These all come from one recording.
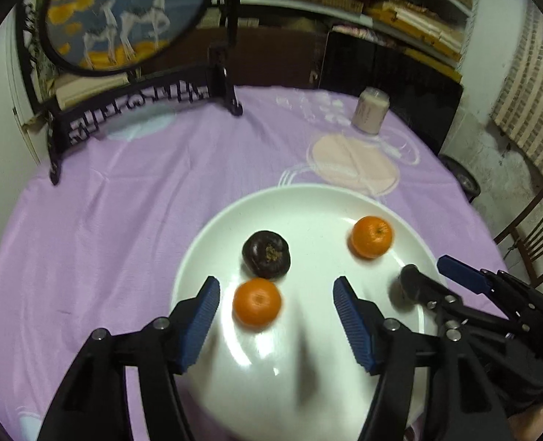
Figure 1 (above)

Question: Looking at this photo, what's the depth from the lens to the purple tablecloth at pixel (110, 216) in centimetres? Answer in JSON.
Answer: {"answer_cm": 22.3}

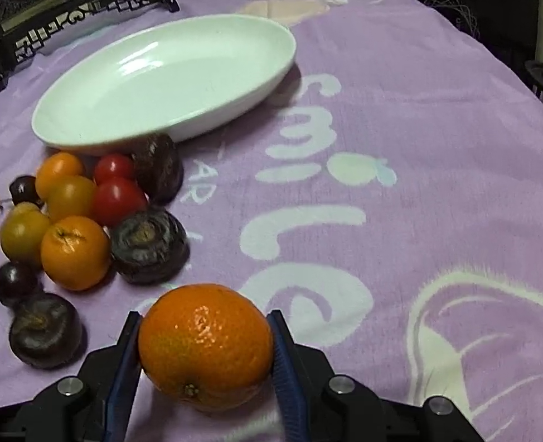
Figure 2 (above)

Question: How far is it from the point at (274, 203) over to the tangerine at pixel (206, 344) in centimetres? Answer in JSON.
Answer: {"answer_cm": 11.6}

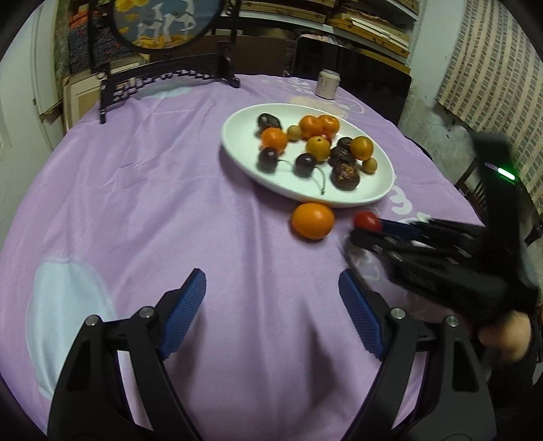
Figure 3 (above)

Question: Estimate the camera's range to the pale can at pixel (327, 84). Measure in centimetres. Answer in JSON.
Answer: {"answer_cm": 51.5}

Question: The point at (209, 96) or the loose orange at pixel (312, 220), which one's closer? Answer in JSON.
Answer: {"answer": "loose orange at pixel (312, 220)"}

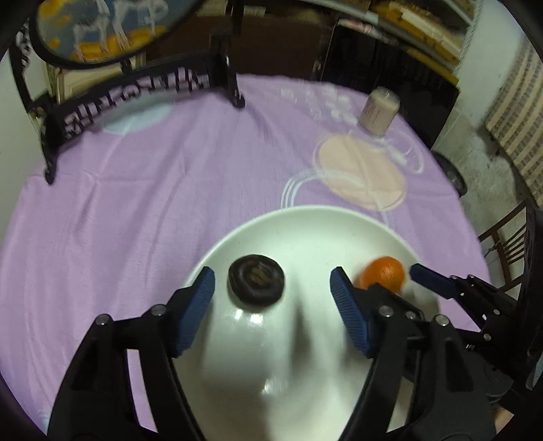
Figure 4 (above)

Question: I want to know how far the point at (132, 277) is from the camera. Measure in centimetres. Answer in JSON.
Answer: {"answer_cm": 15.6}

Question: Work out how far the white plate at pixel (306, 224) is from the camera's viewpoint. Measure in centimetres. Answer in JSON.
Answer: {"answer_cm": 19.4}

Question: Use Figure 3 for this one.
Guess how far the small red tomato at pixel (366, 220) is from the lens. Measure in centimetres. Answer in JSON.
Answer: {"answer_cm": 18.3}

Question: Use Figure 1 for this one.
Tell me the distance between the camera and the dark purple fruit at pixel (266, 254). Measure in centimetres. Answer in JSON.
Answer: {"answer_cm": 18.2}

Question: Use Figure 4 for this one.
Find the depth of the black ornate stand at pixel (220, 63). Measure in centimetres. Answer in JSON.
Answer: {"answer_cm": 29.9}

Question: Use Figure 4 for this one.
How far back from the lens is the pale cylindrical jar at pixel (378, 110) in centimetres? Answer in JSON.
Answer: {"answer_cm": 32.0}

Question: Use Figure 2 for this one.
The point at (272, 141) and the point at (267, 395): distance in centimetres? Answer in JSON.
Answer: {"answer_cm": 16.7}

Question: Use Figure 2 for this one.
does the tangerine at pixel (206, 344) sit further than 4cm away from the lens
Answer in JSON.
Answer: {"answer": true}

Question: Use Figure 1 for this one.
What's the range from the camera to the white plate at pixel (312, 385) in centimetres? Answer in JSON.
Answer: {"answer_cm": 14.3}

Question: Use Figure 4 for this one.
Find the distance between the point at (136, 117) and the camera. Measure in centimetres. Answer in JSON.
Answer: {"answer_cm": 29.4}

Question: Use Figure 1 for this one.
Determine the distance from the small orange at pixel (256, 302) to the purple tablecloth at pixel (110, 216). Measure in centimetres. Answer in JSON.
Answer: {"answer_cm": 20.6}

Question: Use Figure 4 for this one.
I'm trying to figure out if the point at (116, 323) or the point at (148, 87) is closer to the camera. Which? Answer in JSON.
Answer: {"answer": "point at (116, 323)"}

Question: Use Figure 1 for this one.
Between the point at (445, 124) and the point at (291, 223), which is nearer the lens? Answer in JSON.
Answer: {"answer": "point at (291, 223)"}

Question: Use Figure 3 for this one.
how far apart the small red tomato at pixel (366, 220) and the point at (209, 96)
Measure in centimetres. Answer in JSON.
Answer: {"answer_cm": 44.7}

